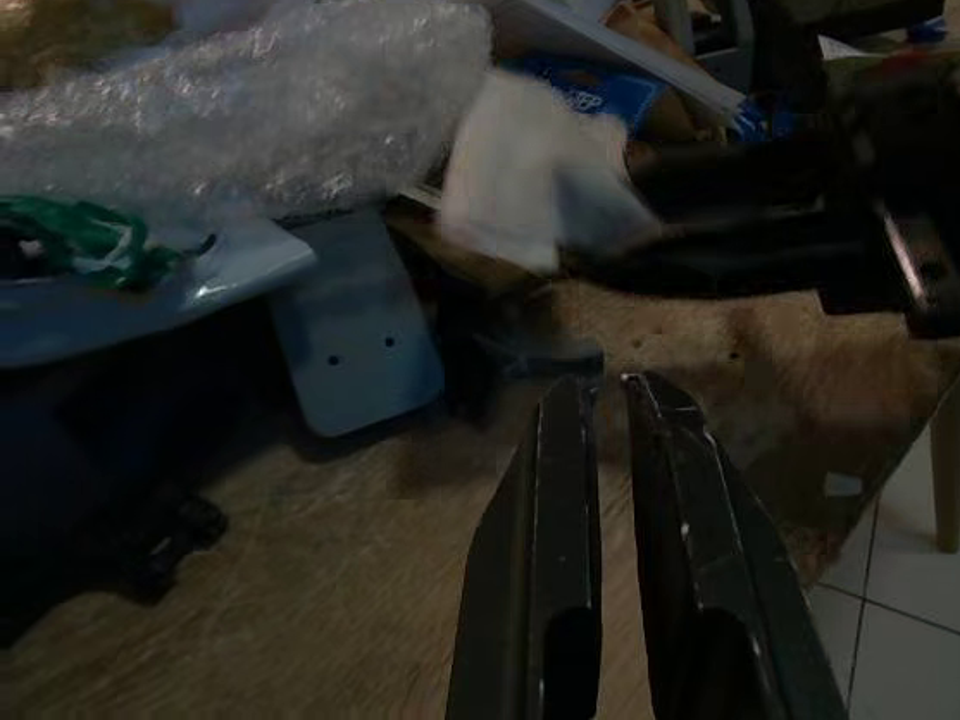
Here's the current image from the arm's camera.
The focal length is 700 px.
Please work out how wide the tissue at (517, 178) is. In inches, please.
About 2.3 in

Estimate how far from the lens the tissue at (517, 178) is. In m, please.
About 0.181 m

